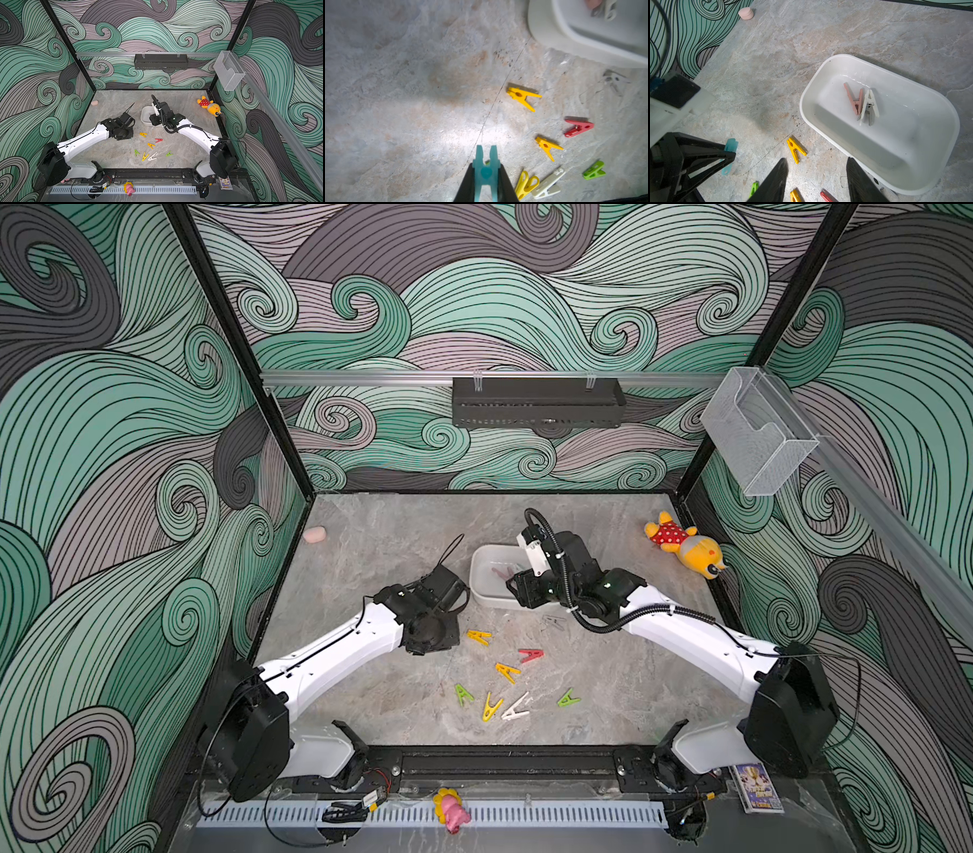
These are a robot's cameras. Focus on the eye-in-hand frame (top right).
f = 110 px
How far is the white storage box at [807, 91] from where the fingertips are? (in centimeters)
~16.4 cm
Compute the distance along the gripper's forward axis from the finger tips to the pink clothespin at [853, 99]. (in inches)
~7.3 in
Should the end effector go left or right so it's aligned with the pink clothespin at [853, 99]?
right
